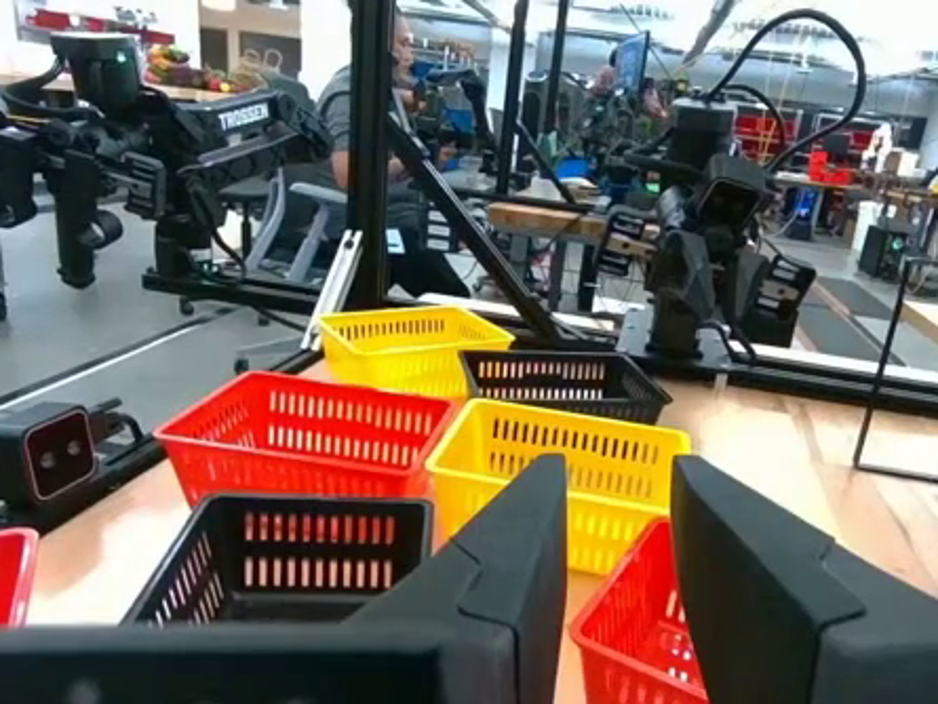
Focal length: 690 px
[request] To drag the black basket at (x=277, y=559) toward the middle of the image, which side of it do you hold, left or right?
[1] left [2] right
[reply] [2] right
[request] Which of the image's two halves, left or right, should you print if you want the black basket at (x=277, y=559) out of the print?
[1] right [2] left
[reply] [1] right
